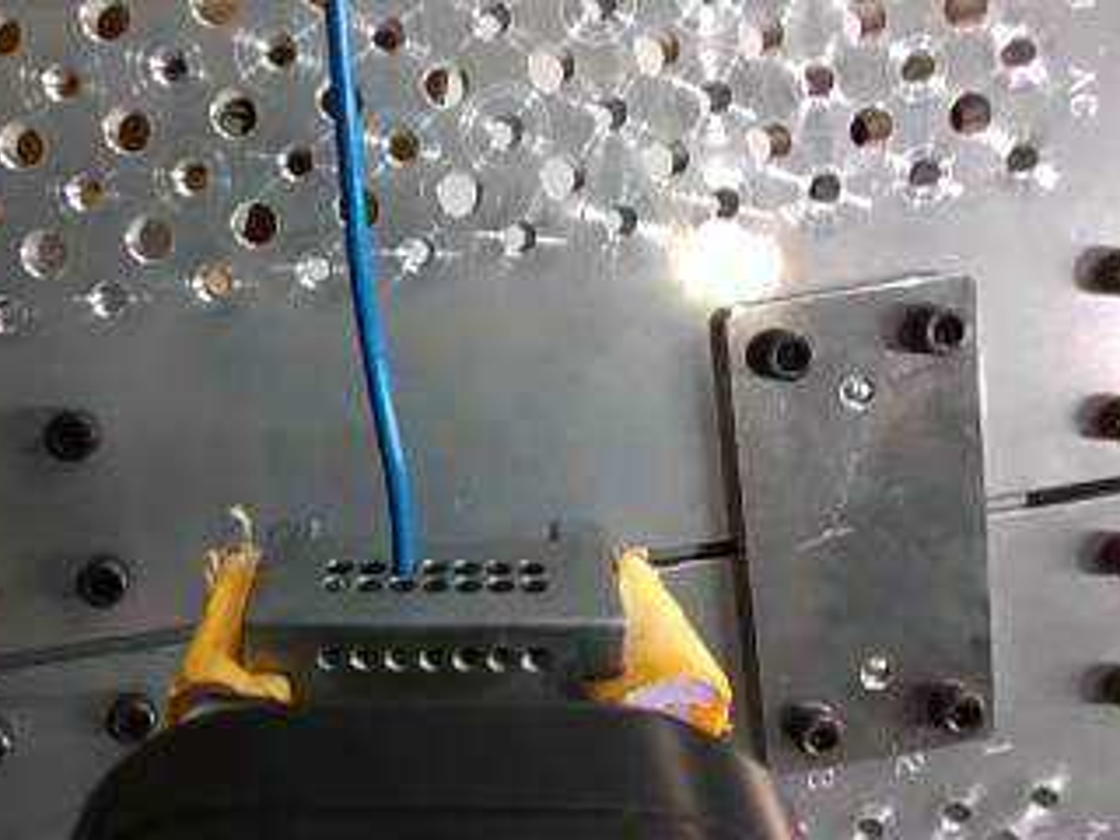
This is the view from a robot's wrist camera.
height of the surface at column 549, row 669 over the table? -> 0.106 m.
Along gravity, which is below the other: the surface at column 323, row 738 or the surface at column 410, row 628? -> The surface at column 410, row 628.
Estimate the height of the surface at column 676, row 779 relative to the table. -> 0.139 m.
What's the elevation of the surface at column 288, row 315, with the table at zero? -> 0.000 m.
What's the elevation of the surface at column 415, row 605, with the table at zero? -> 0.103 m.
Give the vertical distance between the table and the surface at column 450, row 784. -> 0.139 m.
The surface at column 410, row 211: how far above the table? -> 0.000 m.
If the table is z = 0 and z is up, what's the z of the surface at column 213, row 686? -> 0.107 m.
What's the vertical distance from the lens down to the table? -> 0.208 m.
